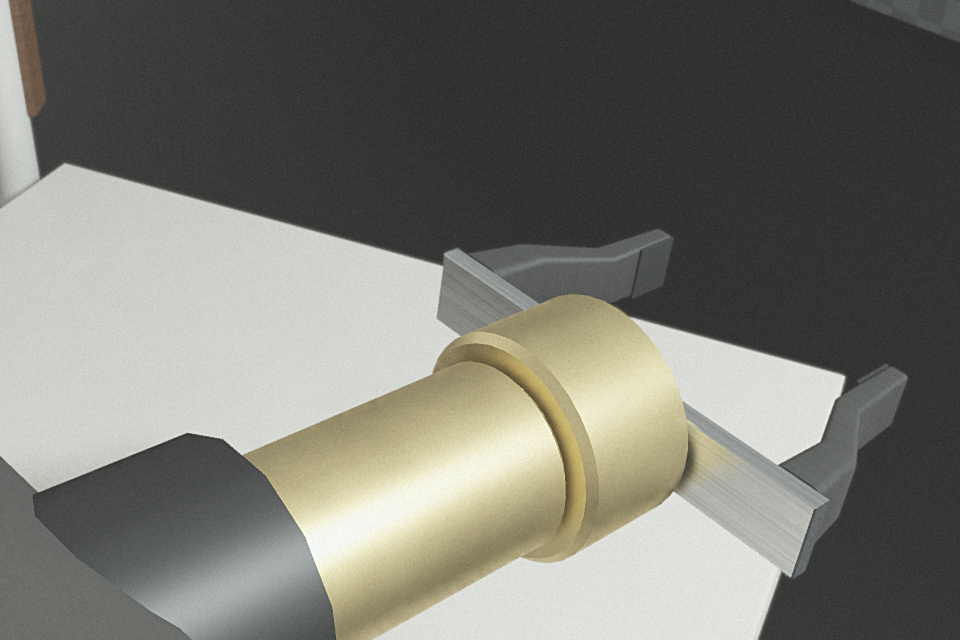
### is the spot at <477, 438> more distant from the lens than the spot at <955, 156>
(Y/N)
N

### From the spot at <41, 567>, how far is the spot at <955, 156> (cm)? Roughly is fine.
237 cm

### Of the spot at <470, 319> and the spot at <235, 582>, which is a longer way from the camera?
the spot at <470, 319>

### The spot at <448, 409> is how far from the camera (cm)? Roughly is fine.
32 cm

